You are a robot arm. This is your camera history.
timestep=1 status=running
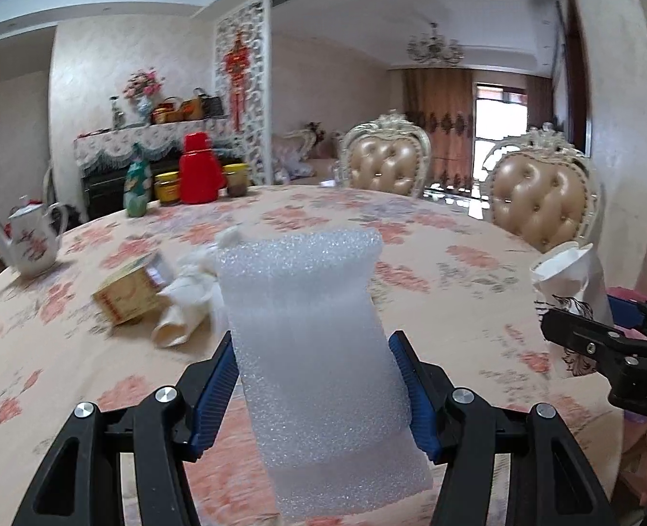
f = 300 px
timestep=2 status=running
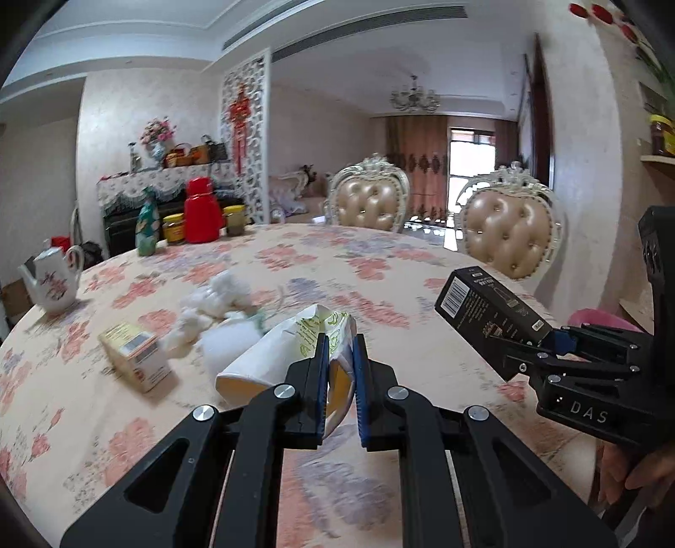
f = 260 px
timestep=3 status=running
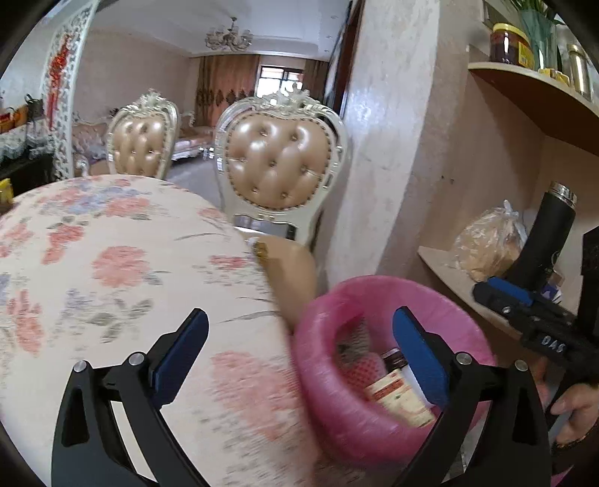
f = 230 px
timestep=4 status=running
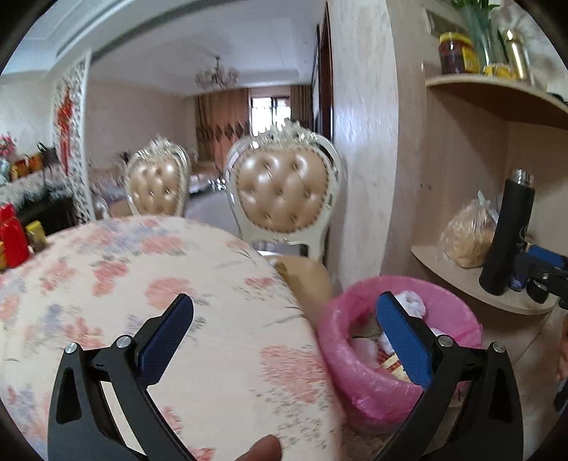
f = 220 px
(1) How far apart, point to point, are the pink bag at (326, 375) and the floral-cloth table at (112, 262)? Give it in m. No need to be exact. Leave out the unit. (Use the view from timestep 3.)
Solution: 0.32
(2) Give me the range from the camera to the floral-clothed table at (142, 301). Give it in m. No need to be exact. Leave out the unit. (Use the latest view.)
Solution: 0.31
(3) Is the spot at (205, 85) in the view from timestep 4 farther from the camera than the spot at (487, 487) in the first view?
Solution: Yep.
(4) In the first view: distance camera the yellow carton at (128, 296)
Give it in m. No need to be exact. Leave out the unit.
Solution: 0.28
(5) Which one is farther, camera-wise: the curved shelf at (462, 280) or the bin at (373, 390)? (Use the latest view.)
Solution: curved shelf
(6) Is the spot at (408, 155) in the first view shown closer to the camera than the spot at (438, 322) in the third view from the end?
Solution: Nope.
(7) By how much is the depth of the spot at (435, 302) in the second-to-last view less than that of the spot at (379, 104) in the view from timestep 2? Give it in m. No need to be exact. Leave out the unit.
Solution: 4.01
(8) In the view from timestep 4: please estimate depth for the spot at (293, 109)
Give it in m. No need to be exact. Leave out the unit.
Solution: 4.51
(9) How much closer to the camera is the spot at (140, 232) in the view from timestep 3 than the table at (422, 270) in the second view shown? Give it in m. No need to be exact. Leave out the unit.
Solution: 0.27
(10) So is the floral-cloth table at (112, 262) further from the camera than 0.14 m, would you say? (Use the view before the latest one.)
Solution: Yep.
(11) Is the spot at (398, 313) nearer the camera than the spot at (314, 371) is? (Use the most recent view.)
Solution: Yep.
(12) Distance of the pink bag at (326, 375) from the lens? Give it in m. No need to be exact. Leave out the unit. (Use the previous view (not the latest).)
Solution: 0.17
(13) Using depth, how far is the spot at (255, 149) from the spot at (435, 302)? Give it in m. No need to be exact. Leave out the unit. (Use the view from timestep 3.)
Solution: 0.80
